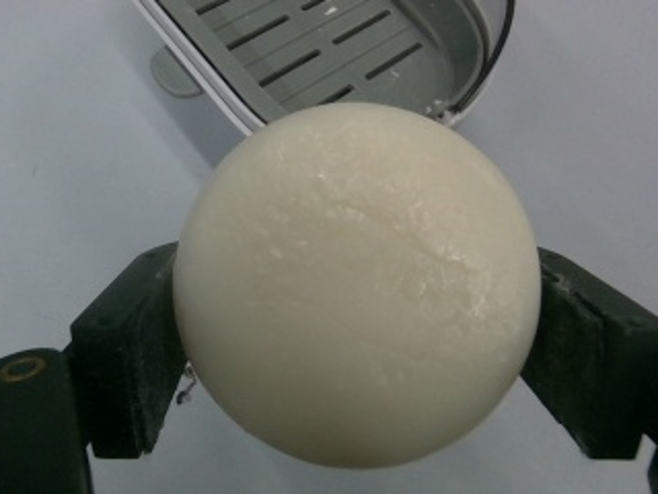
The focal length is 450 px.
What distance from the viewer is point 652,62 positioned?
0.174 m

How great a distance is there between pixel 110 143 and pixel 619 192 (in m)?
0.197

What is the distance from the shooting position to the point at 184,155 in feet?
0.579

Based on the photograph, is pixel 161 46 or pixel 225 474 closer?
pixel 225 474

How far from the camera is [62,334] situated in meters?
0.166

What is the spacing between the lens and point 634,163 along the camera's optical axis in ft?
0.551

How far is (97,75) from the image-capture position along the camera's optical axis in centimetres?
18.4

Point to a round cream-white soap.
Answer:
(354,283)

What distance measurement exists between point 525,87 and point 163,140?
0.472ft

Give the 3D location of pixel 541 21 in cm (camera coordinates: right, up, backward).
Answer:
(8.4, 8.9, -17.9)

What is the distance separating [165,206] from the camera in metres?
0.173

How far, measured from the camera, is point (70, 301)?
0.168m

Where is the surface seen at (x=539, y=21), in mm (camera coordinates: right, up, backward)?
(83, 89, -179)

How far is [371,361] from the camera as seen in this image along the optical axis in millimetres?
61

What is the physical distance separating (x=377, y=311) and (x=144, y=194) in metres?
0.141

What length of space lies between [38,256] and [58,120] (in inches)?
2.27
